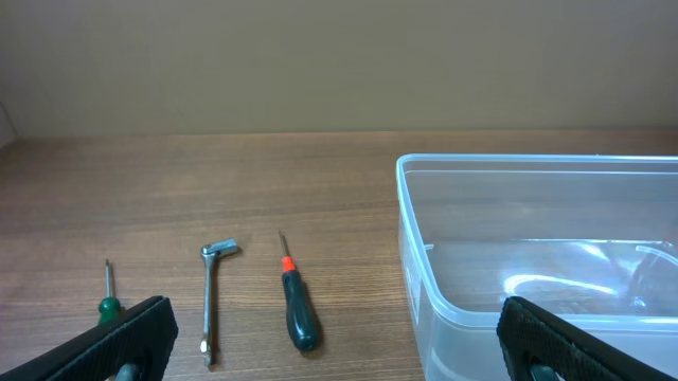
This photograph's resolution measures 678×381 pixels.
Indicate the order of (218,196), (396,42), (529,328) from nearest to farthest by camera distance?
1. (529,328)
2. (218,196)
3. (396,42)

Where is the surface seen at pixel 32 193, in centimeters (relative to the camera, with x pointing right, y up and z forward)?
(-41.3, -0.2, 45.5)

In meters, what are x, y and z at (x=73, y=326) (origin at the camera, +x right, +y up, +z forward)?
(-0.222, -0.112, 0.283)

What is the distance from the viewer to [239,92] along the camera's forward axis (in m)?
0.581

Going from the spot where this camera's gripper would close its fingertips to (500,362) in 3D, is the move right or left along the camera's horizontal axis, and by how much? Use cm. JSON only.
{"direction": "right", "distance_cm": 9.1}

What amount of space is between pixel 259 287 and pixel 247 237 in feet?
0.249

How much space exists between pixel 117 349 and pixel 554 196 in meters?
0.370

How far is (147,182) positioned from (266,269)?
257mm

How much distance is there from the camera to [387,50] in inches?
21.72

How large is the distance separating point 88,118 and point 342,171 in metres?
0.466

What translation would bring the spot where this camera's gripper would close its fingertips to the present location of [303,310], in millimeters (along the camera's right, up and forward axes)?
(-29, -62, 180)

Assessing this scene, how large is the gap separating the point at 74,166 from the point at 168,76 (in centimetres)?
19.9

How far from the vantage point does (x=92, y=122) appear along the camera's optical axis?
1.971 ft

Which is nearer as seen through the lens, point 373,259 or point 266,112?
point 373,259

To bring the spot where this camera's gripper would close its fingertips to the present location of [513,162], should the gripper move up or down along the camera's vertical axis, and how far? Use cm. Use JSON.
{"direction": "up", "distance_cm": 6.1}

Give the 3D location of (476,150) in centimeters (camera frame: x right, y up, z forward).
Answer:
(22.0, 6.6, 55.6)

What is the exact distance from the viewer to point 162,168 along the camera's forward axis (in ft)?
1.672

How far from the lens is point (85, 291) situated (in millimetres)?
314

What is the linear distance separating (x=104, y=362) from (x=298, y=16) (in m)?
0.543

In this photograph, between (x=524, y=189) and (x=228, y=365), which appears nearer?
(x=228, y=365)

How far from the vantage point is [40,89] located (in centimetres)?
56.6

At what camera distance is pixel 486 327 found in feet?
0.571

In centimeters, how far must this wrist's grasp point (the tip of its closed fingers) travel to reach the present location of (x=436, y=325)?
11.9

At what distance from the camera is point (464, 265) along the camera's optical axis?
0.342m

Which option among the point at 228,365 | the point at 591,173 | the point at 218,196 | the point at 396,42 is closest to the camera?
the point at 228,365

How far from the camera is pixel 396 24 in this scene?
53.1cm
